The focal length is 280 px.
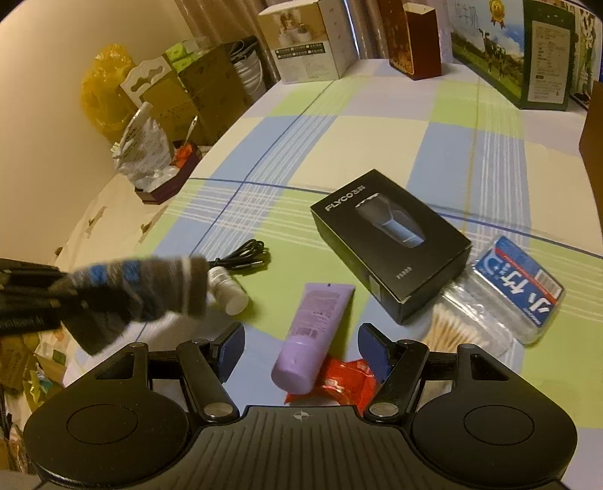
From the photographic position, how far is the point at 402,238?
20.8cm

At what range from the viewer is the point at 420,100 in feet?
1.242

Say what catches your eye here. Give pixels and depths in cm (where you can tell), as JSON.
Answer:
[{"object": "large green landscape-printed box", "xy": [528, 57]}, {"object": "dark red tall box", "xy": [418, 42], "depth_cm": 35.1}, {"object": "small white plastic bottle", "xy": [228, 290], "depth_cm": 23.1}, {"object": "lilac plastic tube", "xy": [309, 336], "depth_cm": 18.4}, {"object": "white carton", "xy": [305, 45], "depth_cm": 43.9}, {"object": "crumpled red foil packet", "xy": [339, 381], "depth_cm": 17.8}]

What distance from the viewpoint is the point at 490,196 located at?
0.250m

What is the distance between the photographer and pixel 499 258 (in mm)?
187

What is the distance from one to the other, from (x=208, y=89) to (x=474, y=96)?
1047 millimetres

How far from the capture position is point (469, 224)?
0.242 meters

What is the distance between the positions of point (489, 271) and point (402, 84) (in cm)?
41.0

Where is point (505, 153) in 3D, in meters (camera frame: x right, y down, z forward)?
(0.263, -0.138, 0.272)

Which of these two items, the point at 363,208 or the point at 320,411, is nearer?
the point at 320,411

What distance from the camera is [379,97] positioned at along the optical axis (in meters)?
0.410

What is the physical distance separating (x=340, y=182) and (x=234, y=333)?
0.250 metres

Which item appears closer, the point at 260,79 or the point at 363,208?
the point at 363,208

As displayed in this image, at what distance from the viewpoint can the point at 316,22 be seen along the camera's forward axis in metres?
0.386

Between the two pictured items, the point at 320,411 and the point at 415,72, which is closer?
the point at 320,411

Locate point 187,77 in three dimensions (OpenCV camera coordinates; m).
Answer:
(-0.445, -0.721, 0.874)

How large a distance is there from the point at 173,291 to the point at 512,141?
0.435 m

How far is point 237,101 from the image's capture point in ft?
3.961
